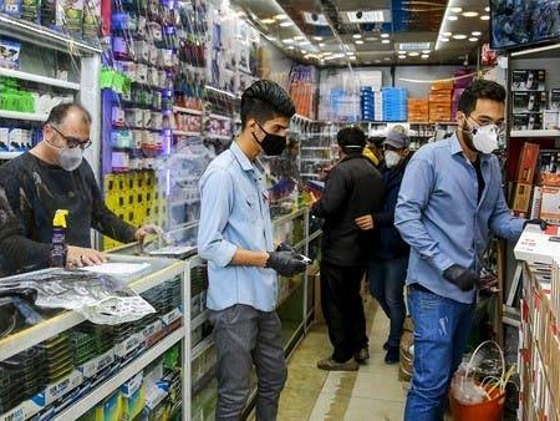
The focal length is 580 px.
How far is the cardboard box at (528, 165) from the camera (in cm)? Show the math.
Edges: (531, 142), (524, 183)
Actual size: about 24.9 cm
Size in pixels = sqrt((531 - 524)^2 + (183 - 142)^2) = 42 px
Depth = focal length * actual size / size in pixels = 580 * 24.9 / 42 = 343.9 cm
